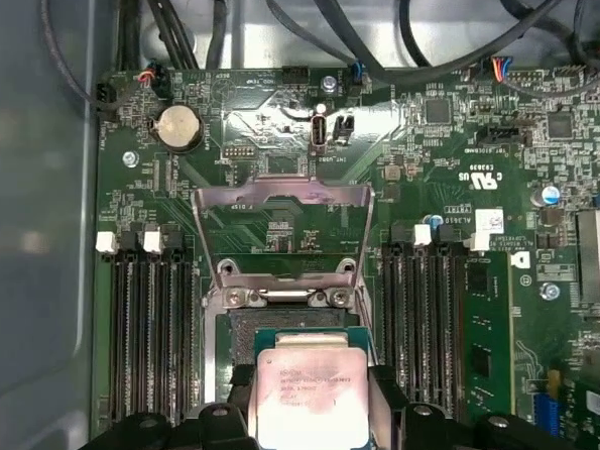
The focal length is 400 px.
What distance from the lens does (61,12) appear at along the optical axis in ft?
0.529

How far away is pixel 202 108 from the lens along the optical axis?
19.0 centimetres

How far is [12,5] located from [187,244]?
0.358 feet

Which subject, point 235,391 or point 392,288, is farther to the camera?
point 392,288

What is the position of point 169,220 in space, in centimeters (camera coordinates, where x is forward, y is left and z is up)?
(18.6, 6.1, 0.2)

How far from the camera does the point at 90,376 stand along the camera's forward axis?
180 mm

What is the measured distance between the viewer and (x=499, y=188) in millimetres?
189

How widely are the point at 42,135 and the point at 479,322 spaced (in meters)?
0.190

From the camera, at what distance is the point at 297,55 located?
206 millimetres

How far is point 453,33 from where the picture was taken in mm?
209

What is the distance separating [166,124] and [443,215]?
0.135 metres

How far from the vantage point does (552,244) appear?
186 millimetres

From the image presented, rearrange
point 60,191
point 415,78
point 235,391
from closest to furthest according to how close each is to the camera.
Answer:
point 235,391 → point 60,191 → point 415,78

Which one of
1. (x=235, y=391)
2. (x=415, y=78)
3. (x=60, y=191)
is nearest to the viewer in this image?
(x=235, y=391)

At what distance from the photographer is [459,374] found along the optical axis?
17.7 centimetres

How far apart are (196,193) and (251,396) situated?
0.310 feet

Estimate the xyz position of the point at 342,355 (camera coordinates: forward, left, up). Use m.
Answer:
(0.154, -0.016, -0.050)

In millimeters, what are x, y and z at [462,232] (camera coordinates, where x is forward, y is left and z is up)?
(187, -75, -4)

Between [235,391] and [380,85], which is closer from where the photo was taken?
[235,391]

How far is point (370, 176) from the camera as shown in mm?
189

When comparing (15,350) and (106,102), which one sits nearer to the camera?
(15,350)

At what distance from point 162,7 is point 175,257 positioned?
0.421 feet

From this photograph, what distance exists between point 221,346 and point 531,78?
0.193 metres
